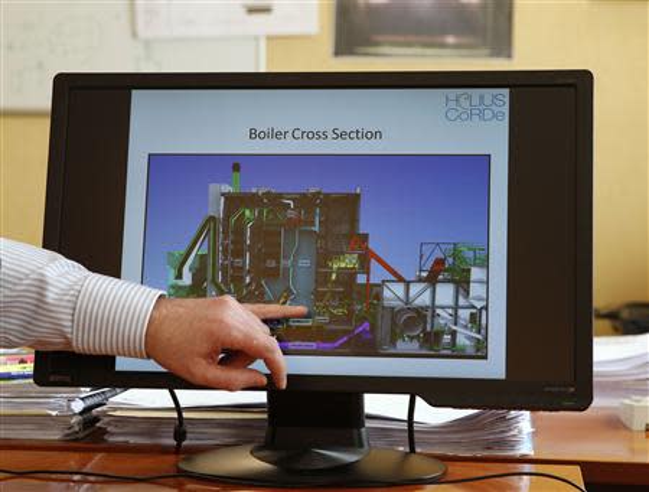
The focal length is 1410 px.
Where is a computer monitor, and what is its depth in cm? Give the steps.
Position in the image: (342, 235)
Edge pixels: (48, 188), (589, 279)
Size in the image = sqrt((589 - 48)^2 + (279 - 188)^2) = 549 px
True size: about 51.4 cm
Distance = focal length * true size / size in the image = 1410 * 51.4 / 549 = 132.0 cm
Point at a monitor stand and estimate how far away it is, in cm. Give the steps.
Position in the image: (315, 449)
Edge pixels: (185, 458), (444, 466)
Size in the image = sqrt((444 - 185)^2 + (466 - 458)^2) = 259 px
True size: about 24.5 cm
Distance = focal length * true size / size in the image = 1410 * 24.5 / 259 = 133.4 cm
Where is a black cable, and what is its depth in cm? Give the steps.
Position in the image: (179, 423)
Edge pixels: (175, 391), (179, 453)
Size in the image = sqrt((179 - 175)^2 + (453 - 391)^2) = 62 px
True size: about 6.2 cm
Distance = focal length * true size / size in the image = 1410 * 6.2 / 62 = 141.0 cm
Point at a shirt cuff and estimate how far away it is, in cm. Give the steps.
Position in the image: (113, 316)
Edge pixels: (74, 348), (149, 287)
Size in the image = sqrt((149 - 74)^2 + (348 - 287)^2) = 97 px
True size: about 8.5 cm
Distance = focal length * true size / size in the image = 1410 * 8.5 / 97 = 123.6 cm
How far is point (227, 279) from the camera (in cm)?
132.5
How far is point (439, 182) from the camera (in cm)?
131.6
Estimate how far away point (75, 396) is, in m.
1.46
